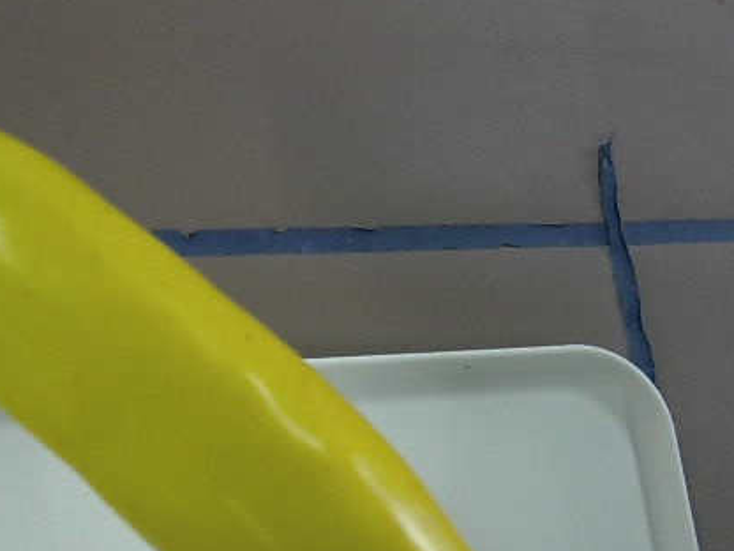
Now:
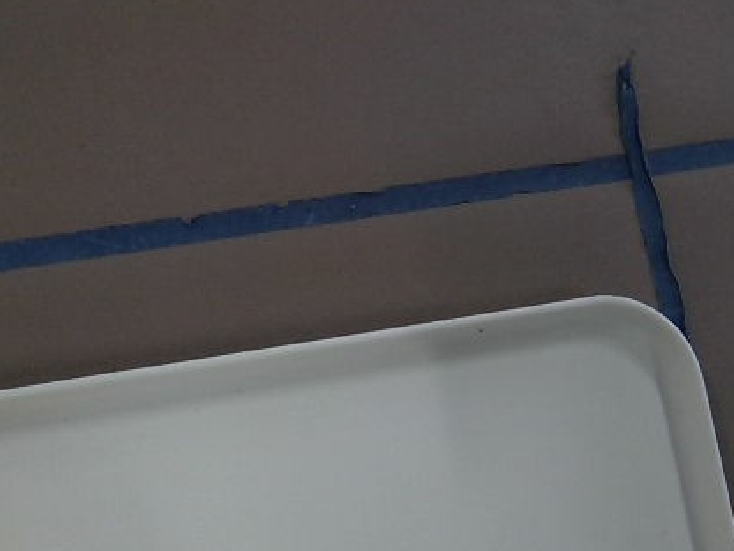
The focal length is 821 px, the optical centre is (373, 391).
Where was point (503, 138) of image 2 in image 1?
[494, 194]
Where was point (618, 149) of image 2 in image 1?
[598, 217]
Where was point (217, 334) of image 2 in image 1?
hidden
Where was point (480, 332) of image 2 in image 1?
[466, 369]
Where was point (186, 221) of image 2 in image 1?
[187, 235]
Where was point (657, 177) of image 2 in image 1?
[633, 246]
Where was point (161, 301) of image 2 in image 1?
hidden
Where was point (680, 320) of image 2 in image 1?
[652, 377]
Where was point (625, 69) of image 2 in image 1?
[606, 148]
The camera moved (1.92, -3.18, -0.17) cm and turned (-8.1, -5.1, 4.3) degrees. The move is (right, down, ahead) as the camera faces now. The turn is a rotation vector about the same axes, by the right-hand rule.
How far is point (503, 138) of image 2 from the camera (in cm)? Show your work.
Match in image 1: (494, 194)
Lens distortion: small
Corrected for the turn = (494, 194) rotated by (8.1, 5.1, -4.3) degrees = (557, 49)
Disparity in y = 49 - 138 = -89 px
Pixels from centre = 49 - 391 = -342 px
Depth = (focal length × move down - pixels from centre × move ahead) / disparity = (821 × (-3.18) - (-342) × (-0.17)) / (-89) = (-2610.78 - 58.14) / (-89) = -2668.92 / (-89) = 30.0 cm
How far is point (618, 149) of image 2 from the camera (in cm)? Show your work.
Match in image 1: (598, 217)
Lens distortion: small
Corrected for the turn = (598, 217) rotated by (8.1, 5.1, -4.3) degrees = (671, 63)
Disparity in y = 63 - 149 = -86 px
Pixels from centre = 63 - 391 = -328 px
Depth = (focal length × move down - pixels from centre × move ahead) / disparity = (821 × (-3.18) - (-328) × (-0.17)) / (-86) = (-2610.78 - 55.76) / (-86) = -2666.54 / (-86) = 31.0 cm
